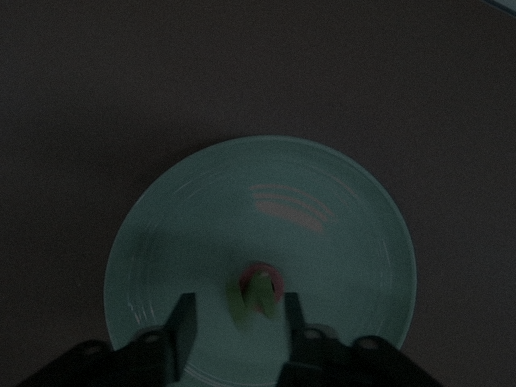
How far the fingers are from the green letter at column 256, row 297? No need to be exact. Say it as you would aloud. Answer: Forty-three millimetres
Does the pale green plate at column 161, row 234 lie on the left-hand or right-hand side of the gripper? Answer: Left
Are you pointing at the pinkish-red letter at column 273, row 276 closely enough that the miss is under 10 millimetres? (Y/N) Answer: N
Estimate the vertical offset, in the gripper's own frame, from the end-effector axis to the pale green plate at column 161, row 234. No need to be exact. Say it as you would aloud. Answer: Up thirty-one millimetres
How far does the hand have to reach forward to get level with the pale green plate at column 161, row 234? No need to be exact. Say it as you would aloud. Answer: Thirty-six millimetres
